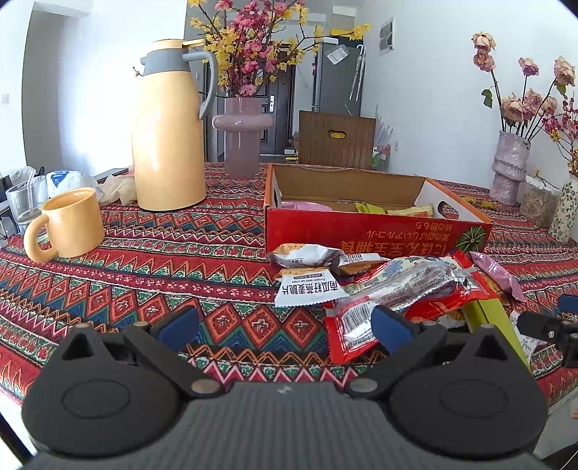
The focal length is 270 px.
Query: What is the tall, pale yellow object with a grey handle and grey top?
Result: A thermos jug
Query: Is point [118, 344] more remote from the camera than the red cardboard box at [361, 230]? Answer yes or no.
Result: no
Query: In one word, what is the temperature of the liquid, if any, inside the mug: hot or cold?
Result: Unknown
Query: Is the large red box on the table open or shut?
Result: The red box is open.
